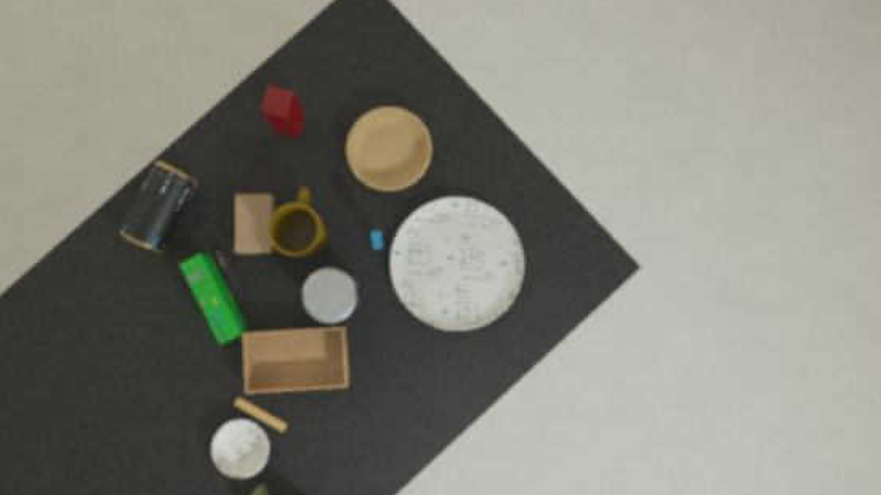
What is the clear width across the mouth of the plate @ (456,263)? 20 centimetres
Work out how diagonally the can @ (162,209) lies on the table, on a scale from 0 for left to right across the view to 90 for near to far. 64°
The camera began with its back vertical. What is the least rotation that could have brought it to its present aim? 84°
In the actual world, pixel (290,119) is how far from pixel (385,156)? 16 centimetres
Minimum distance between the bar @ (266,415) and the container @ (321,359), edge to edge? 2 centimetres
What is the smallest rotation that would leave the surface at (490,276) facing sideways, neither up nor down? 90°
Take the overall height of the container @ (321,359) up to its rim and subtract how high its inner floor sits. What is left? 3 centimetres
